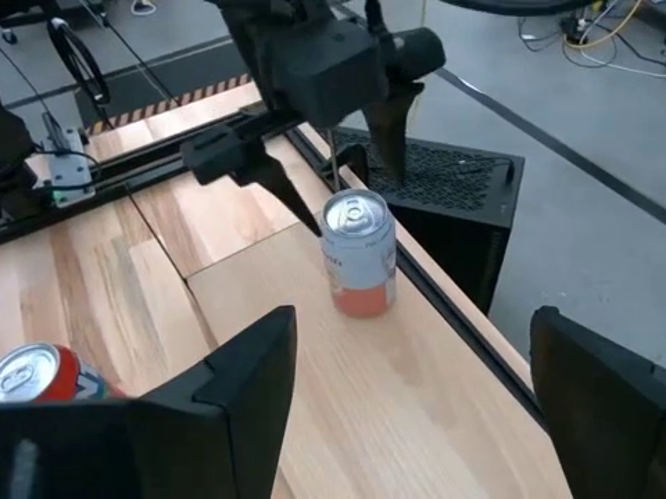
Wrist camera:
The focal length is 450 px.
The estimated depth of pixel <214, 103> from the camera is 806mm.
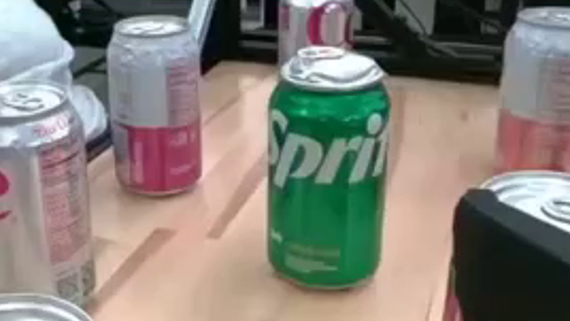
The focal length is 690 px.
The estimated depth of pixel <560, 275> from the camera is 89mm.
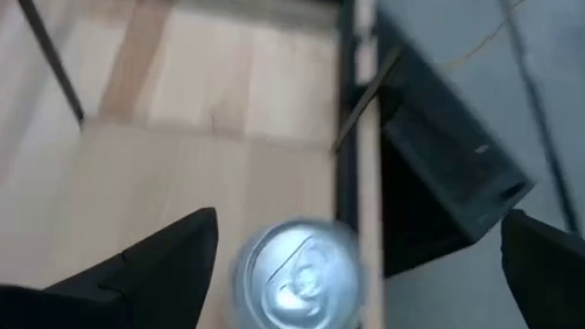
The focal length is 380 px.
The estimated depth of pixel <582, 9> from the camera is 2221mm.
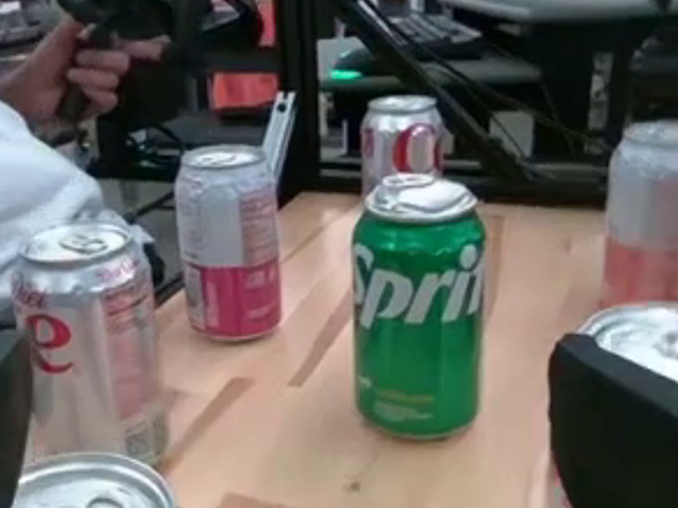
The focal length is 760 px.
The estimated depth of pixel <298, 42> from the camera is 767mm.
